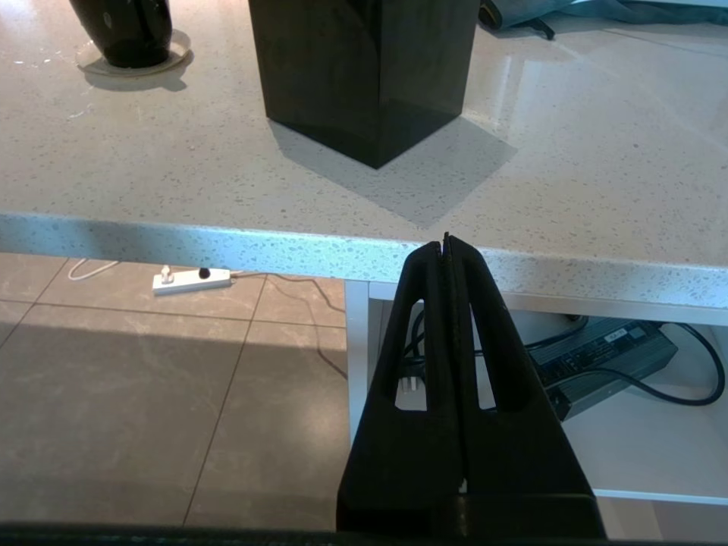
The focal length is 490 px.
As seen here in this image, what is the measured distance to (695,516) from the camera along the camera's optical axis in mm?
741

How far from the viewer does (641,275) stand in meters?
0.33

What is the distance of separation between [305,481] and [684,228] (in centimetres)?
88.5

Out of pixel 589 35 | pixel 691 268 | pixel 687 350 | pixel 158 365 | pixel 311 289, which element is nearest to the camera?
pixel 691 268

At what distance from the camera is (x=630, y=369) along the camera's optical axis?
652mm

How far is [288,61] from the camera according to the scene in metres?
0.39

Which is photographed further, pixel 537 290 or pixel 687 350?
pixel 687 350

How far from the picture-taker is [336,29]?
1.117 ft

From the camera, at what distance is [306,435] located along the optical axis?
3.543ft

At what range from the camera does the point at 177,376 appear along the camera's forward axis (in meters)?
1.20

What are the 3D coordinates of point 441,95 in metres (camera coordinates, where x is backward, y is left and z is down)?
(-0.414, -0.067, -0.152)

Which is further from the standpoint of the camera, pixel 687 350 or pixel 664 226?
pixel 687 350

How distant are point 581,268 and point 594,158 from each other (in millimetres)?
138

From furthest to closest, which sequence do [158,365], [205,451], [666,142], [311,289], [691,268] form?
[311,289], [158,365], [205,451], [666,142], [691,268]

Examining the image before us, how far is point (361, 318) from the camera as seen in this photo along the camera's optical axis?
15.27 inches

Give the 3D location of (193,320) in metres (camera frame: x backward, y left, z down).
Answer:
(-1.313, 0.440, 0.125)

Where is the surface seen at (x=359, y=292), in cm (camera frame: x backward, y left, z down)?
(-36.9, 0.2, 1.5)

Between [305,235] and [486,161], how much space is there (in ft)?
0.57

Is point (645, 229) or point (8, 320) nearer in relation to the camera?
point (645, 229)

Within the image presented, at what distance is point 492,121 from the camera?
1.499 feet

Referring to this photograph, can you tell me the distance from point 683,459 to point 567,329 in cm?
22.6

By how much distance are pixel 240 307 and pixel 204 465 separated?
1.408 ft

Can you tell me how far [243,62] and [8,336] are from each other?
1.14 metres
